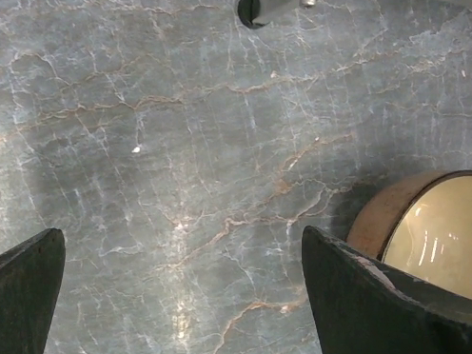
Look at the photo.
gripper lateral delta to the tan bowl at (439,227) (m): 0.19 right
